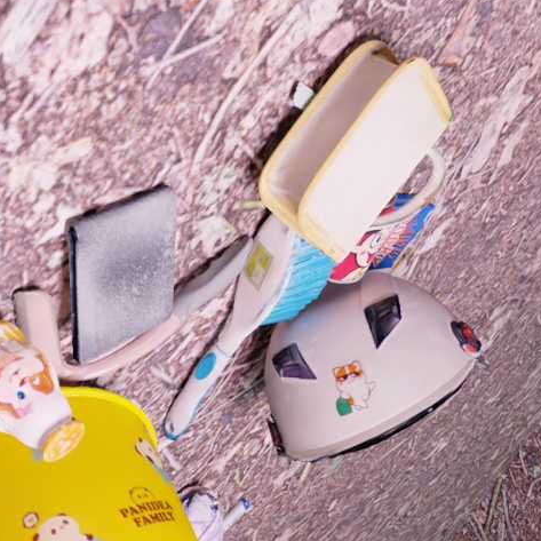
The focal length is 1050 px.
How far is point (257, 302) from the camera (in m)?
0.982
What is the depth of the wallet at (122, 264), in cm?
78.8
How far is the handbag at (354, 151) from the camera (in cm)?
88.3
